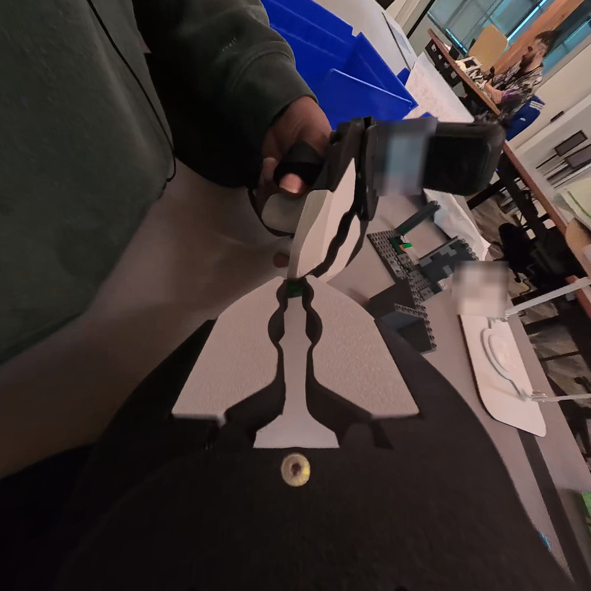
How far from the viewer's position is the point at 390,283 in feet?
1.171

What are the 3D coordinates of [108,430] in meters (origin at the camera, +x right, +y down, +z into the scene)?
(-0.045, 0.033, 0.060)

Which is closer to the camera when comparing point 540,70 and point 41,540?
point 41,540

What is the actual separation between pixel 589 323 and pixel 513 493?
6.055 ft

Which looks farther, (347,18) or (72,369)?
(347,18)

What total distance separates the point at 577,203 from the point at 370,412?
0.520 m

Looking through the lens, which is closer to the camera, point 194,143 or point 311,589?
point 311,589

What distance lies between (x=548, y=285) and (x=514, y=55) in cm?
349.1

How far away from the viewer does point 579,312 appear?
1.270m

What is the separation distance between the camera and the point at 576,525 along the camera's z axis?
0.327 m

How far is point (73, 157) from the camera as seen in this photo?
0.360ft

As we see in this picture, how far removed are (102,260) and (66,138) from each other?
0.238 ft

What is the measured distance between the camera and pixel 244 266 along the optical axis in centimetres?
24.4

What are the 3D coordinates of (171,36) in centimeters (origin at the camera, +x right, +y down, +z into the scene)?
(-11.5, -23.9, 22.9)

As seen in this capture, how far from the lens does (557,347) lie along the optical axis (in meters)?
2.595

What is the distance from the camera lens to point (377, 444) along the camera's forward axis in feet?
0.199

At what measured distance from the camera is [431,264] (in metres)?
0.396

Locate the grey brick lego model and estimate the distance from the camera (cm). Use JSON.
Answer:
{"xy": [425, 271], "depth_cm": 40.6}
